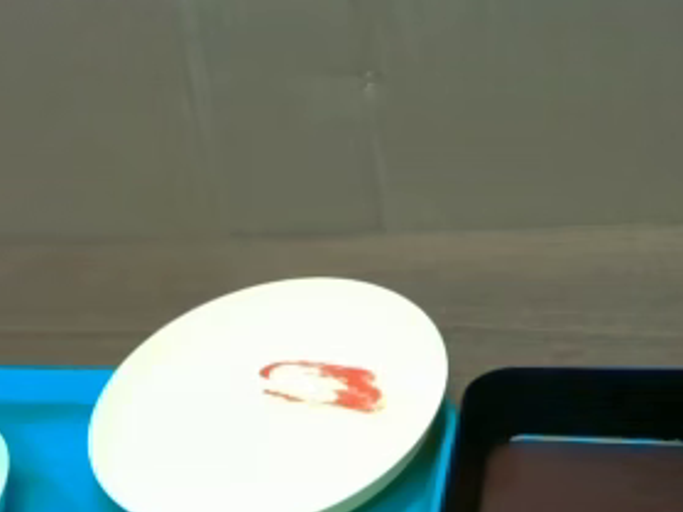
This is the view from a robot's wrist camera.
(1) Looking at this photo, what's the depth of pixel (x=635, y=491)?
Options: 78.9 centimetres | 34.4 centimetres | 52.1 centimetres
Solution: 34.4 centimetres
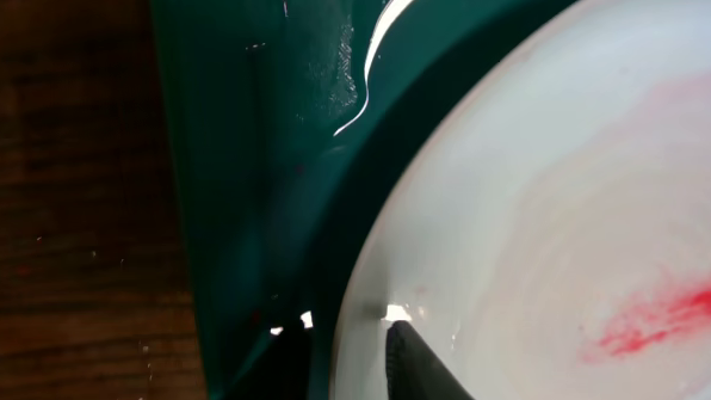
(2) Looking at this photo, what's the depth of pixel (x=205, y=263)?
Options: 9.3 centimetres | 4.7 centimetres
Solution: 9.3 centimetres
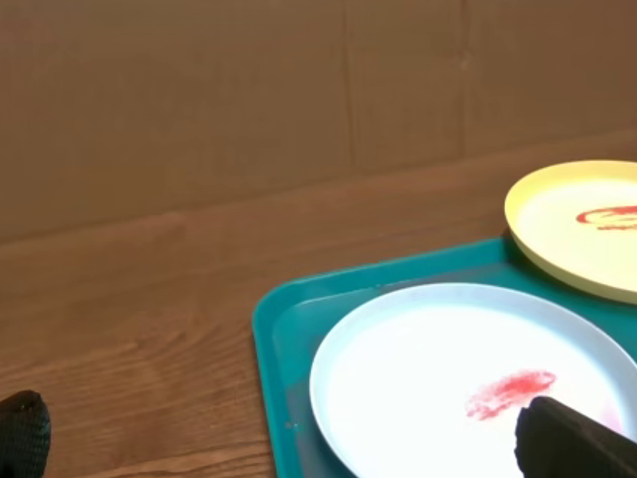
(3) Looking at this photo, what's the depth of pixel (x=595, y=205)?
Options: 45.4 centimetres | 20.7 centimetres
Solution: 45.4 centimetres
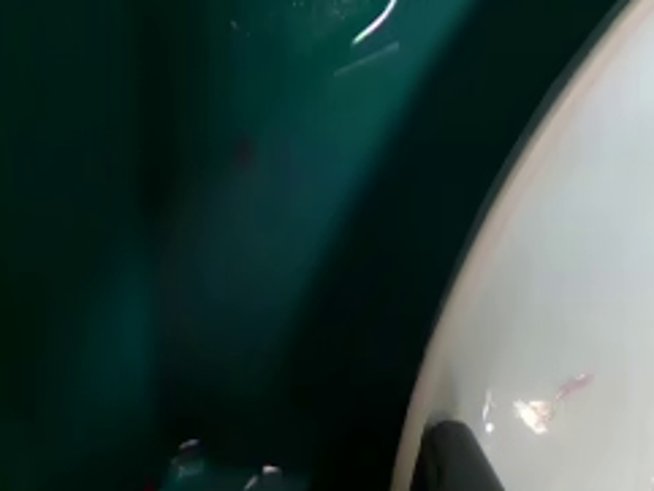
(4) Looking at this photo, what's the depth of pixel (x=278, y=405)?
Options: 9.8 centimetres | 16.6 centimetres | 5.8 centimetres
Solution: 9.8 centimetres
